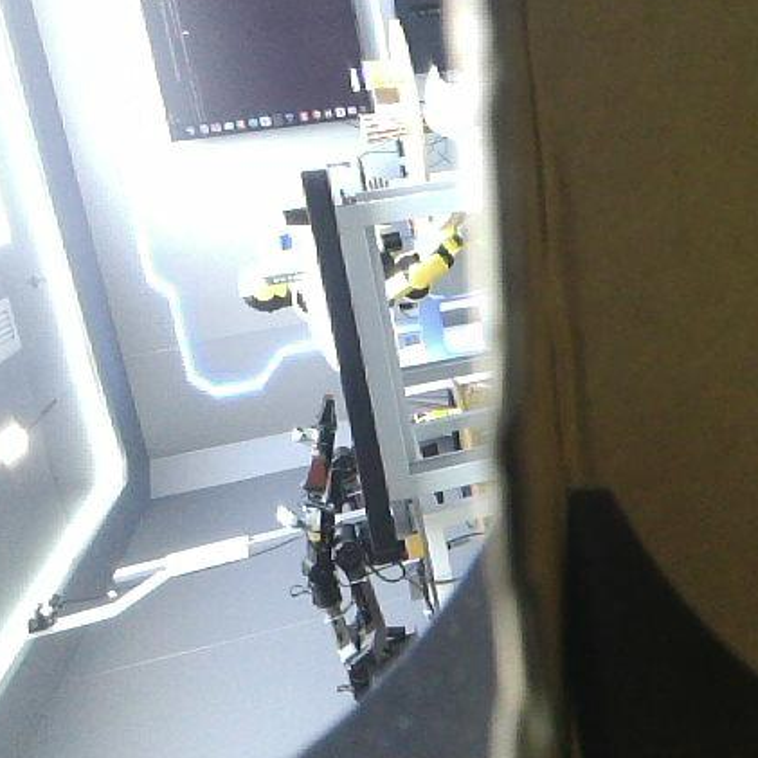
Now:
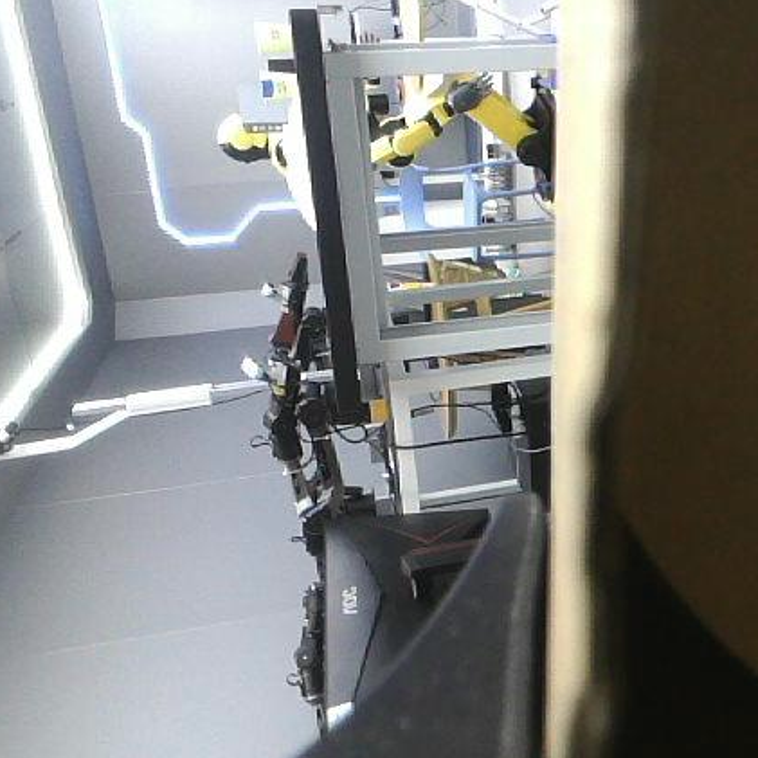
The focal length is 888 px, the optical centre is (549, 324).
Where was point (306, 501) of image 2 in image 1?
[350, 647]
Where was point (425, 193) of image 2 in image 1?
[444, 320]
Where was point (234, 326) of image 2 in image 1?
[266, 473]
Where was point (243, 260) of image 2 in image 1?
[271, 406]
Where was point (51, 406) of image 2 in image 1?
[92, 574]
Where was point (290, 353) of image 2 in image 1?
[323, 497]
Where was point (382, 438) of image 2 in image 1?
[421, 574]
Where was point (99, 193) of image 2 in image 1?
[130, 356]
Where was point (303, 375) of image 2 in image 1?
[337, 518]
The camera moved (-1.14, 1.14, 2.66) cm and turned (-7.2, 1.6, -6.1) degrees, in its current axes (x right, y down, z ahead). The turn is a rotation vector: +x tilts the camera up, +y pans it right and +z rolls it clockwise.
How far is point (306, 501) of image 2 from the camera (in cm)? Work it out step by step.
In image 1: (350, 647)
Lens distortion: small
With the camera's turn undone = (350, 647) rotated by (7.2, -1.6, 6.1) degrees = (305, 504)
Parallax in y = 504 − 501 = 3 px, too small to triangulate
Depth ≈ 243.8 cm
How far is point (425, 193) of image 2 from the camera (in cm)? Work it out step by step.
In image 1: (444, 320)
Lens distortion: small
With the camera's turn undone = (444, 320) rotated by (7.2, -1.6, 6.1) degrees = (425, 195)
Parallax in y = 195 − 193 = 2 px, too small to triangulate
Depth ≈ 460.5 cm
